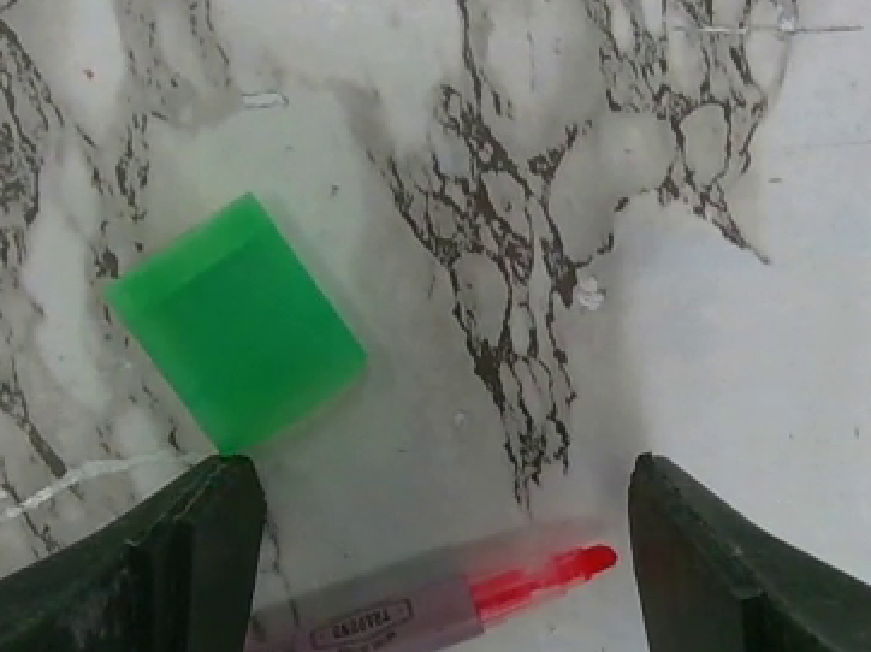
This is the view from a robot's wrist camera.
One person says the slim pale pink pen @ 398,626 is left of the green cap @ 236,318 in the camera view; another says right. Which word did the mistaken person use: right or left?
left
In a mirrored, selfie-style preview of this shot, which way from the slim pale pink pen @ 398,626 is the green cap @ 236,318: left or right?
right
